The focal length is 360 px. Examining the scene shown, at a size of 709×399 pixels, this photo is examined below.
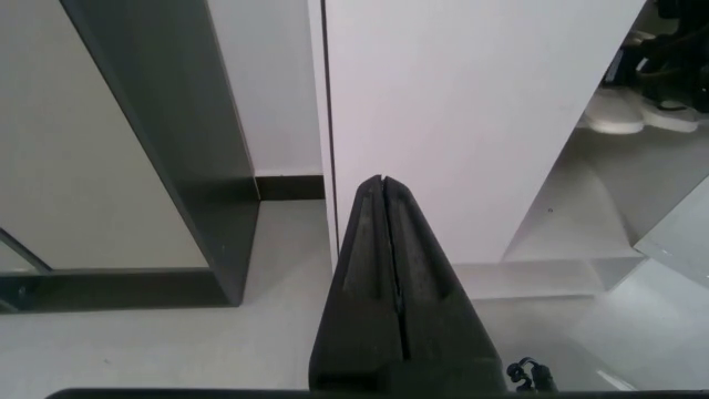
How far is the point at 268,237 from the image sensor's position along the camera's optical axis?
2.352ft

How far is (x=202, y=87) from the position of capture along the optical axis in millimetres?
483

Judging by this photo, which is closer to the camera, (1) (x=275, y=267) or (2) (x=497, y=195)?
(2) (x=497, y=195)

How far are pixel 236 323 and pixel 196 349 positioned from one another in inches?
2.79

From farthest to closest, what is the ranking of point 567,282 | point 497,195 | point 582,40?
point 567,282
point 497,195
point 582,40

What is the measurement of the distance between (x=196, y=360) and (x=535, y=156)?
56.3 centimetres

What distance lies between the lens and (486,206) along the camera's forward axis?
44.0 cm

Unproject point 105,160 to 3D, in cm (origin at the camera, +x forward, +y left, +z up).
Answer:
(37.1, 25.6, 4.7)

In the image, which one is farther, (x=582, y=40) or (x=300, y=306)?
(x=300, y=306)

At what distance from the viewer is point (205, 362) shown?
1.858 feet

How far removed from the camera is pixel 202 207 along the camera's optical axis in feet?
1.591

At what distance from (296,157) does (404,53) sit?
43.9 centimetres

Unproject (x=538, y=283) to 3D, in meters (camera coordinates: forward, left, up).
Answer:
(0.620, -0.318, -0.133)

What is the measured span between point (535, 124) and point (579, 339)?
1.395ft

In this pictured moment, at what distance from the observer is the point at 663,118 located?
380 mm

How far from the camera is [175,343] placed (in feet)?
1.926

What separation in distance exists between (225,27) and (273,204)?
362 mm

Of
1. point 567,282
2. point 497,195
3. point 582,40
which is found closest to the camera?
point 582,40

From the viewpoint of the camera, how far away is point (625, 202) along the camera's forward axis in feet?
1.796

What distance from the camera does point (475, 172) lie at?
15.58 inches

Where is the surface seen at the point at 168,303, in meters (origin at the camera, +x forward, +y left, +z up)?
(0.616, 0.316, -0.166)

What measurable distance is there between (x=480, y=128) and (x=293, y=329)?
17.10 inches

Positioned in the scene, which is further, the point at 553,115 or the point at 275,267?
the point at 275,267
